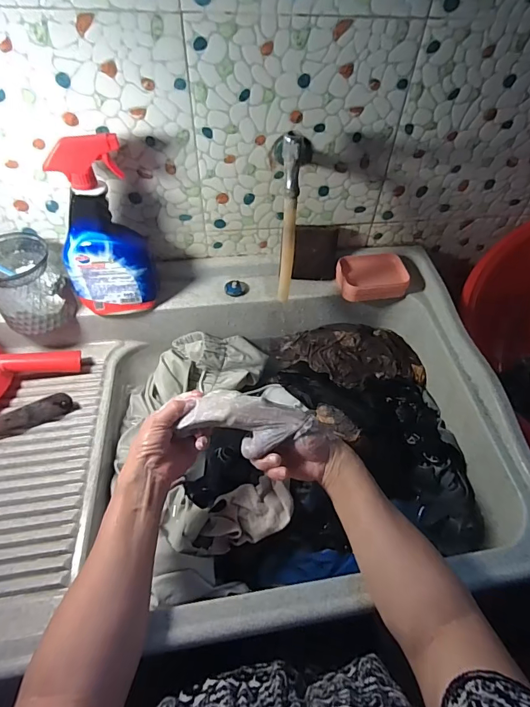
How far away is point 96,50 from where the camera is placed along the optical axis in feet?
1.575

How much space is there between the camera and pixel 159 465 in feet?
1.608

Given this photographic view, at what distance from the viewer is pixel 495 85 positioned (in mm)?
560

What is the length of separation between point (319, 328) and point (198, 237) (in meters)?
0.284

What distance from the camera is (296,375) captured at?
0.731 meters

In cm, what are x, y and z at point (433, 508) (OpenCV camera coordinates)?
(24.6, 22.5, 58.4)

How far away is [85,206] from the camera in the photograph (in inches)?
22.18

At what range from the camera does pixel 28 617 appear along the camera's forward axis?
454 mm

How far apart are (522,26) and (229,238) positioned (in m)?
0.504

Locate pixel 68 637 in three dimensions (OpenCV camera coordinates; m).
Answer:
(-0.172, 0.249, 0.371)

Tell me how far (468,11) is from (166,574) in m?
0.800

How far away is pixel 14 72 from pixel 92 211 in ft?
0.554

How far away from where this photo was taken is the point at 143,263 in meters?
0.647

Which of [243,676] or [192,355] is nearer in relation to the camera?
[243,676]

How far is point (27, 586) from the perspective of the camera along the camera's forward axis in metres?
0.481

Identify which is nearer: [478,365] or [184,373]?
[478,365]

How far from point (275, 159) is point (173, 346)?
0.360 metres

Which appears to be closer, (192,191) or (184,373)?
(192,191)

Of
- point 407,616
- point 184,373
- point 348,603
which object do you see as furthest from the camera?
point 184,373

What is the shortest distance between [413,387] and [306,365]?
0.195m

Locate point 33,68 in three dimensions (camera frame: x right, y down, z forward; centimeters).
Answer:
(-27.3, -33.8, 48.8)

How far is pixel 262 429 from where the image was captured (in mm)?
495

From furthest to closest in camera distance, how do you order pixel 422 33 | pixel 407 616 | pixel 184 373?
pixel 184 373 → pixel 422 33 → pixel 407 616
